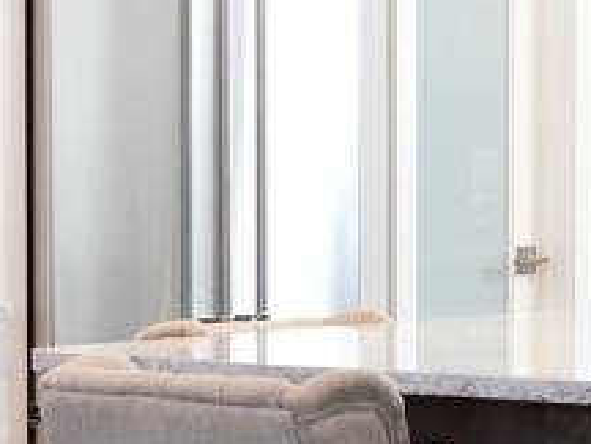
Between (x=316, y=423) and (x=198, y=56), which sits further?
(x=198, y=56)

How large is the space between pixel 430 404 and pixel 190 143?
1.96 meters

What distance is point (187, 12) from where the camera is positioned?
5.21 meters

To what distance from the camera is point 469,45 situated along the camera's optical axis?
622cm

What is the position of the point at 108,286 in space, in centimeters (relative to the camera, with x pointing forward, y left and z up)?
(508, 35, -12)

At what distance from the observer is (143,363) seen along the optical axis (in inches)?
140

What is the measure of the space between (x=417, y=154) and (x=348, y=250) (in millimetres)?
581

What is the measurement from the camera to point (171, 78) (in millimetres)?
5187

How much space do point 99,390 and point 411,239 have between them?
2814mm

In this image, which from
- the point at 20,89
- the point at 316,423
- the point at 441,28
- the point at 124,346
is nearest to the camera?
the point at 316,423

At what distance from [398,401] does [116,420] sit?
346mm

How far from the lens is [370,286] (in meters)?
5.90

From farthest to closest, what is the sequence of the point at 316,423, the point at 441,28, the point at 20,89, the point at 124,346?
the point at 441,28, the point at 20,89, the point at 124,346, the point at 316,423

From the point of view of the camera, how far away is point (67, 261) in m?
5.02

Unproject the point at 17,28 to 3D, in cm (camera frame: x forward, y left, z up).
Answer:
(500, 51, 36)

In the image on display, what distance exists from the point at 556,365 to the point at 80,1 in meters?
1.98

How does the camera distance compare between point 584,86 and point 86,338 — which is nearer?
point 86,338

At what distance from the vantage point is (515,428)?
10.5 feet

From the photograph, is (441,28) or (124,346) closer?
(124,346)

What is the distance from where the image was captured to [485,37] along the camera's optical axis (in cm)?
628

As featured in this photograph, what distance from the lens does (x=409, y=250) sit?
5.95 meters

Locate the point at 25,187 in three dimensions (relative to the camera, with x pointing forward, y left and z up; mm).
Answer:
(5021, 502, 63)

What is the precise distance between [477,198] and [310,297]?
93 centimetres
